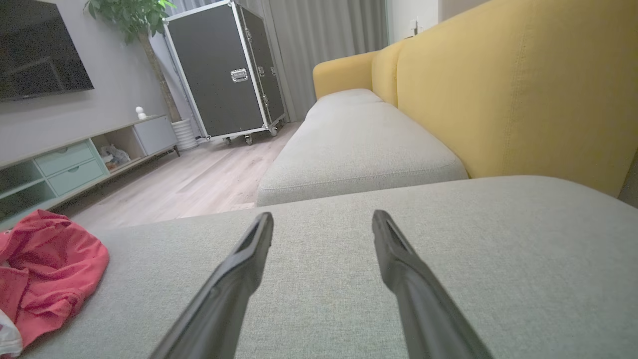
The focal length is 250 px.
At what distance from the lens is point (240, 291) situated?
0.247 ft

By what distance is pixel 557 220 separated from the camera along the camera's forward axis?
300 millimetres

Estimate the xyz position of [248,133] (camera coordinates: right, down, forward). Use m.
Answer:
(-0.754, -0.709, 2.629)

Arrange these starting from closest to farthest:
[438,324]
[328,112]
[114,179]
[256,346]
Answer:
[438,324]
[256,346]
[328,112]
[114,179]

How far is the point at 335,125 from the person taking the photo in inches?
41.16

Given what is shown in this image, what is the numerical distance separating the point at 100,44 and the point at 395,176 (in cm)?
331.1

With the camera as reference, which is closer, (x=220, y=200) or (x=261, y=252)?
(x=261, y=252)

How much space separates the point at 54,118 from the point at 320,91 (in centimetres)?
236.2

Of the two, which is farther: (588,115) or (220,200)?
(220,200)

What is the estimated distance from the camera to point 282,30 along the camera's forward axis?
311.0 centimetres

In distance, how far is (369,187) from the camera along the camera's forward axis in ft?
2.020

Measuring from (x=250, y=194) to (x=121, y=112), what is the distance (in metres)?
2.157

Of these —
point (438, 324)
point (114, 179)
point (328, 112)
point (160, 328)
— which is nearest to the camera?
point (438, 324)

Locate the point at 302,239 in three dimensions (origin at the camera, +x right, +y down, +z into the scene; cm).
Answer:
(-2.4, 5.5, 33.9)

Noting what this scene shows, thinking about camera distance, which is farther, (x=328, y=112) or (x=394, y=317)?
(x=328, y=112)

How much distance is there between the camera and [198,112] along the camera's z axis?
2546mm

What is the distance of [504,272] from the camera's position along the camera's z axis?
0.240m

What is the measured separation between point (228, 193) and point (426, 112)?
4.022 feet

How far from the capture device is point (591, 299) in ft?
0.662

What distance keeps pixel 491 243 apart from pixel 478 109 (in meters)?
0.415

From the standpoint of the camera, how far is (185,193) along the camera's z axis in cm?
173.1

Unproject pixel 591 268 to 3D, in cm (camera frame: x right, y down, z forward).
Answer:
(26.8, 6.8, 22.9)

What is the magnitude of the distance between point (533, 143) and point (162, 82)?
3.531 m
